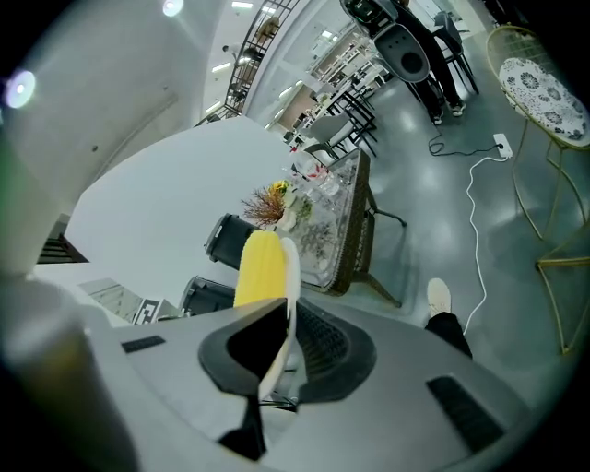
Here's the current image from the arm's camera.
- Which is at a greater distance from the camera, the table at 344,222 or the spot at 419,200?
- The spot at 419,200.
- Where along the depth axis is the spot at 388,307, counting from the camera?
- 67.7 centimeters.
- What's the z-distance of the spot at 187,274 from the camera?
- 158.6 centimeters.
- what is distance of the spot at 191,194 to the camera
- 176.9 centimeters.
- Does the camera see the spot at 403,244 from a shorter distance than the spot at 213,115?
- Yes.
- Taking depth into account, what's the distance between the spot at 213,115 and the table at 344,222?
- 604.6 centimeters.
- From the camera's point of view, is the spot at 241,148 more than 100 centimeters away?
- Yes.
